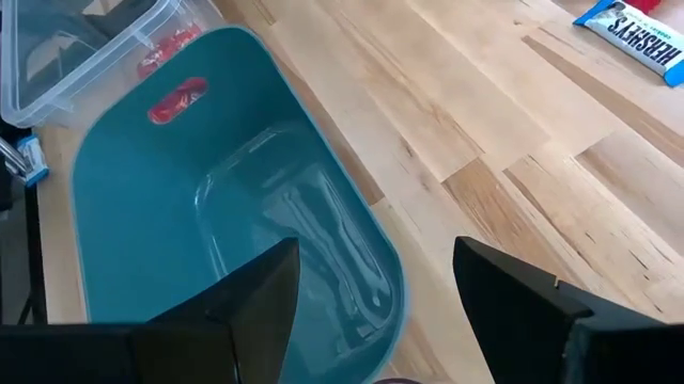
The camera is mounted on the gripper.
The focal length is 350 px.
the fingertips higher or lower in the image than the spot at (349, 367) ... Higher
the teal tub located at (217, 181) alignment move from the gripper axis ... Left: 15.1 cm, then down: 6.4 cm
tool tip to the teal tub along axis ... 25.5 cm
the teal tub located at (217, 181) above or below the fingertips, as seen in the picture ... Above
